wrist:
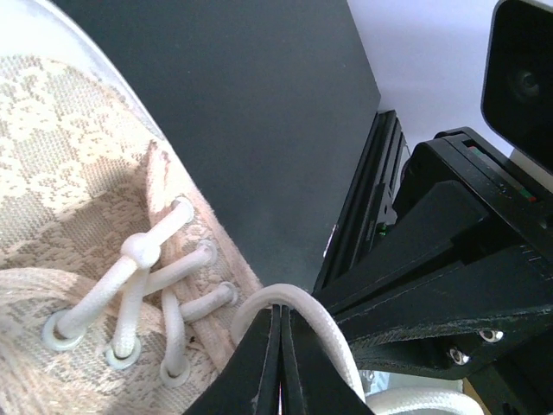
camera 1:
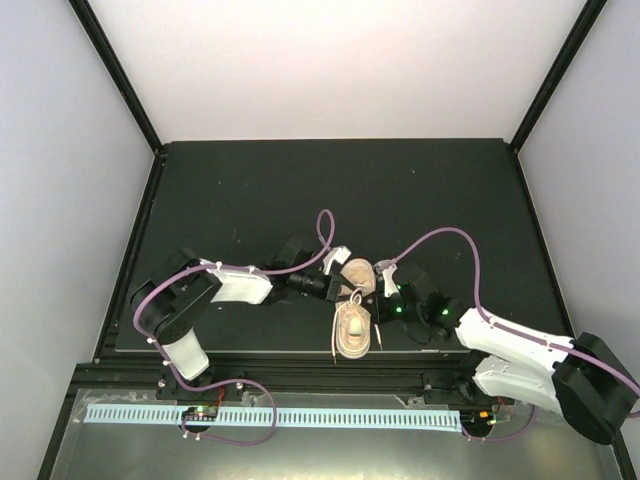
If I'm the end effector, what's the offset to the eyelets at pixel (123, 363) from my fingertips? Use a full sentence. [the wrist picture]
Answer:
In the end effector's own frame, reaching the eyelets at pixel (123, 363) takes a move of 3.9 cm left, 0.1 cm down and 1.2 cm back.
